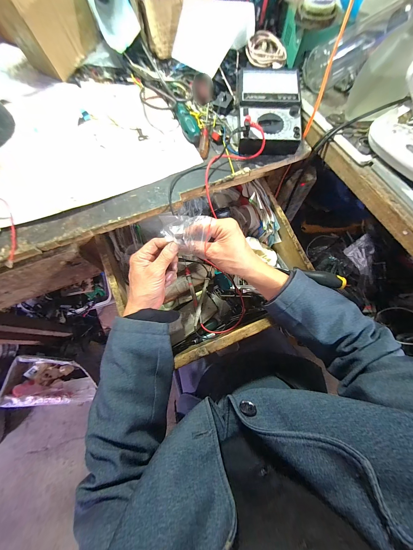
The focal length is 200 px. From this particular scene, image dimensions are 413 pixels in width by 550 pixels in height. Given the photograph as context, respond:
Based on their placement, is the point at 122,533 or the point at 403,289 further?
the point at 403,289

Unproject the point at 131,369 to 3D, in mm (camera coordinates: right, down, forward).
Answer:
(-112, 143, 308)

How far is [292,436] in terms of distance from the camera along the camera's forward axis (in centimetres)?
20.7

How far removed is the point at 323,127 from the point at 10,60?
2.296 ft

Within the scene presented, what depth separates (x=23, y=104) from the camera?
0.432 m

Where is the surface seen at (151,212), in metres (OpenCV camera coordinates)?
(-0.095, -0.108, 0.351)

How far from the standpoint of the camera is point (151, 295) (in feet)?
1.073

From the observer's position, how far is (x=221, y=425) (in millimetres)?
312

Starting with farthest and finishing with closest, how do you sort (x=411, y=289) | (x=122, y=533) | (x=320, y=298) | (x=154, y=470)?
(x=411, y=289) > (x=320, y=298) > (x=154, y=470) > (x=122, y=533)

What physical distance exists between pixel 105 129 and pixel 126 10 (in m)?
0.287

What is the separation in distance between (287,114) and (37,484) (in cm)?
149.1

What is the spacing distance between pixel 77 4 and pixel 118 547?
82.2 centimetres

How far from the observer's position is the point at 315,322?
322 mm

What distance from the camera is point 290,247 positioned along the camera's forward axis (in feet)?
1.469

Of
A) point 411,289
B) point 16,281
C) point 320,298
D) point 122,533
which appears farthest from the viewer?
point 411,289

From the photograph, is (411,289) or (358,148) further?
(411,289)

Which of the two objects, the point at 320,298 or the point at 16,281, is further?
the point at 16,281

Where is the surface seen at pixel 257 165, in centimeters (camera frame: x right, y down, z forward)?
(9.5, -20.4, 37.9)

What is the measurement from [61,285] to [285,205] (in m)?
0.603

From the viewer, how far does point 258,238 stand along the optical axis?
0.506 m

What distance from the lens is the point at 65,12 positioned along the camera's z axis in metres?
0.393

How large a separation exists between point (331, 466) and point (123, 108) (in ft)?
2.054

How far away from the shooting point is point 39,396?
805 mm
